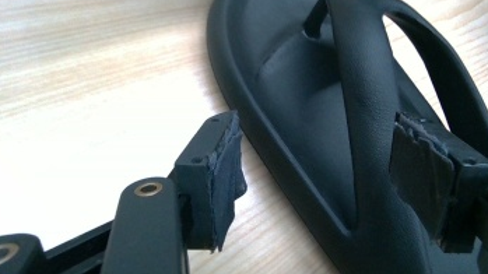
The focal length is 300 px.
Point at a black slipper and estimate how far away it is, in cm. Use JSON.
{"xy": [316, 84], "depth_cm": 17.9}
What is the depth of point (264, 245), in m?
0.147
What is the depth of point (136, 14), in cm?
17.4
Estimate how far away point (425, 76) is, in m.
0.237
